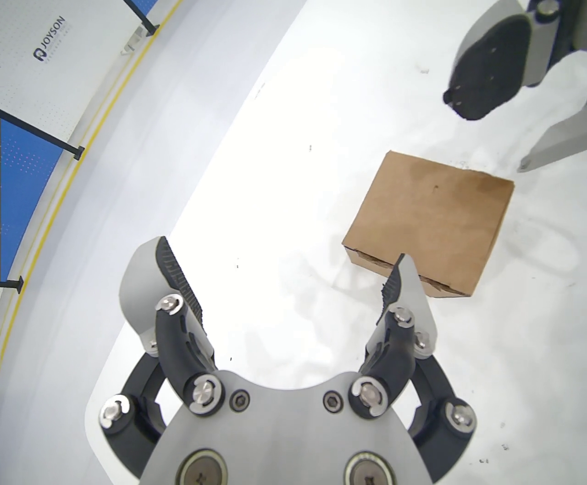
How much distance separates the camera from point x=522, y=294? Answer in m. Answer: 0.173 m
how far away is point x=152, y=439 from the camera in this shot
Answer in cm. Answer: 6.0 cm
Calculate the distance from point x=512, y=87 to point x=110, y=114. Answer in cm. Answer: 270.1 cm
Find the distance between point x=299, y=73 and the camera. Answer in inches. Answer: 12.3 in
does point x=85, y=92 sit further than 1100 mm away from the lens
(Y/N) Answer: Y
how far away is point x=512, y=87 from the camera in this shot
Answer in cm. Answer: 10.3 cm
